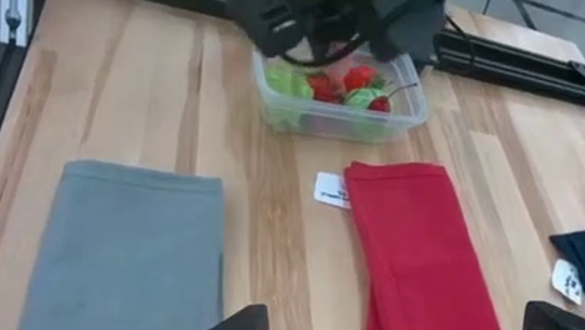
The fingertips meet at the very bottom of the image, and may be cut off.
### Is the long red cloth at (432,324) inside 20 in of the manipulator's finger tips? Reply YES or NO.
YES.

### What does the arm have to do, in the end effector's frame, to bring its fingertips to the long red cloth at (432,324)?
Right by 2.1 in, down by 5.8 in, forward by 9.6 in.

